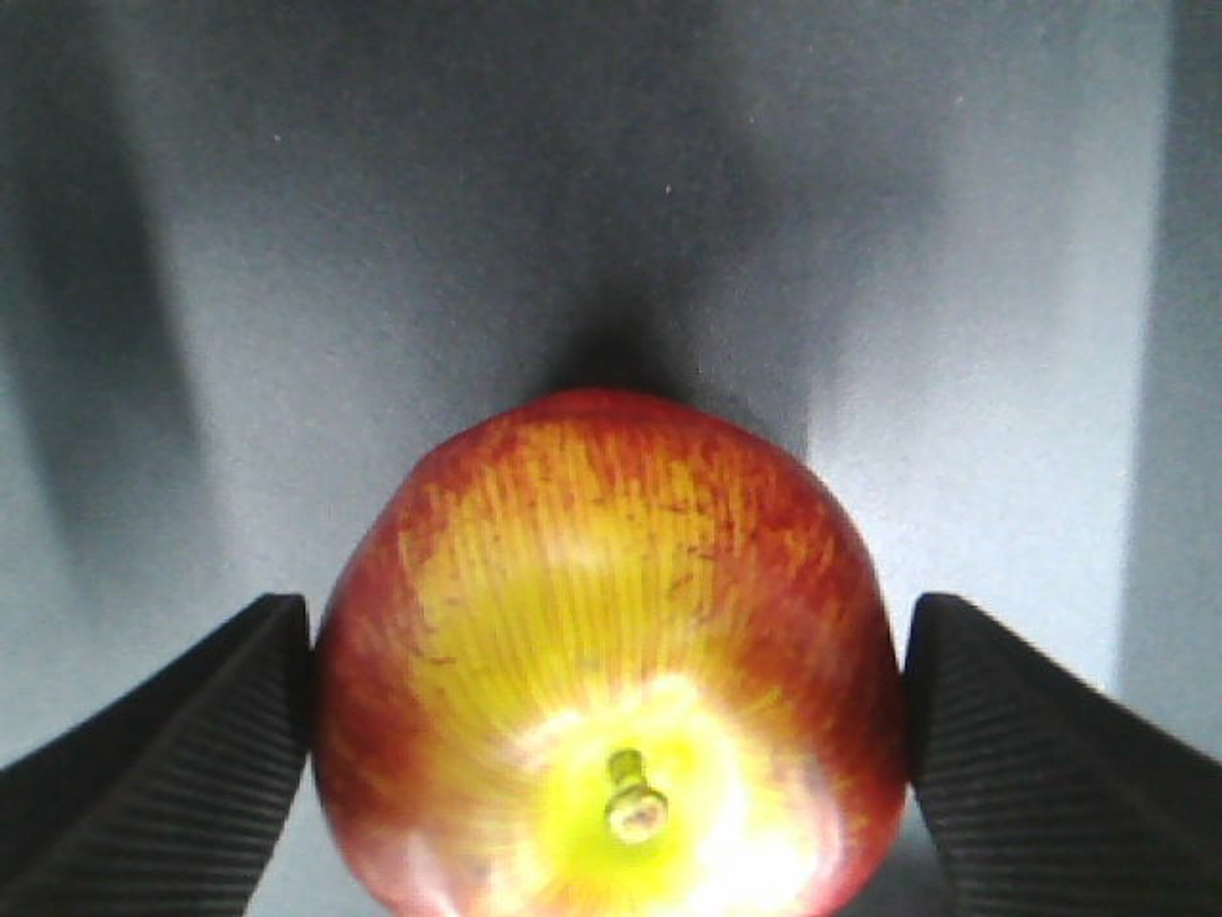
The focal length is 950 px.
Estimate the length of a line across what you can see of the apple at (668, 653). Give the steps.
Physical size ≈ 6.7 cm
Opposite edges: (317, 653), (894, 653)
Size in the image = 894 - 317 = 577 px
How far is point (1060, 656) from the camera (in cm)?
18.5
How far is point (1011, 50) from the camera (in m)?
0.154
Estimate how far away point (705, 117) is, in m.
0.158
